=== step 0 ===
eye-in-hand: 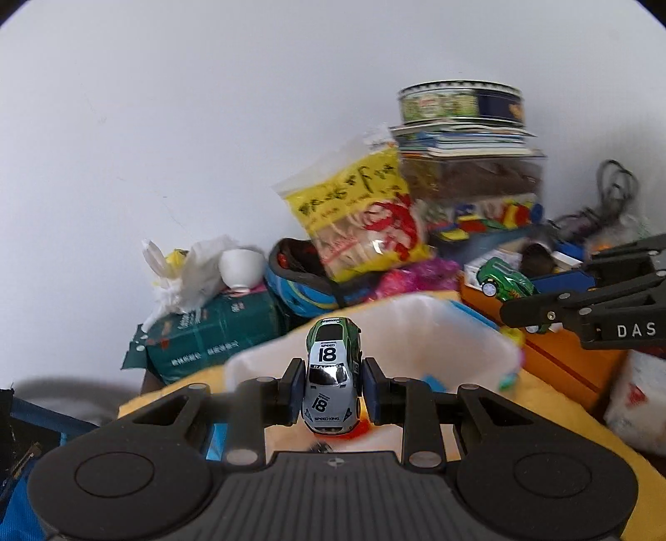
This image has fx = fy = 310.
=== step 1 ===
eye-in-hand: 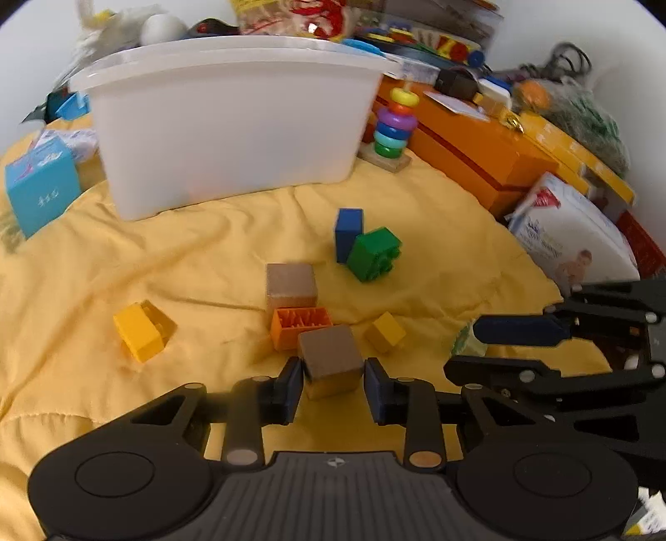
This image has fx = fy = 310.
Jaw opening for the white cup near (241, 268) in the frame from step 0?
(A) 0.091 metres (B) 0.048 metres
A
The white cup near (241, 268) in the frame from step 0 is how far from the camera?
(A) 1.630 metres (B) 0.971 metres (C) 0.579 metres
C
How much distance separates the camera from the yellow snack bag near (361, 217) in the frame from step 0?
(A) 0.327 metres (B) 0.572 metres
B
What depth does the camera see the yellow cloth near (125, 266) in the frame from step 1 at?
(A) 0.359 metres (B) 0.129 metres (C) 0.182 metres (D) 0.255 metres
C
